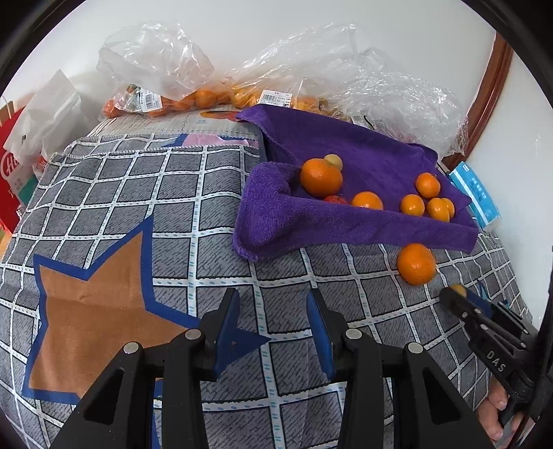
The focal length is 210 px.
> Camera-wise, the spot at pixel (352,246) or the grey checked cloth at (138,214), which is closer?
the grey checked cloth at (138,214)
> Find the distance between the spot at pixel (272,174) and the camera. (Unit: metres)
0.145 m
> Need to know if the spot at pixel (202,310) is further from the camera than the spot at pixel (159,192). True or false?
false
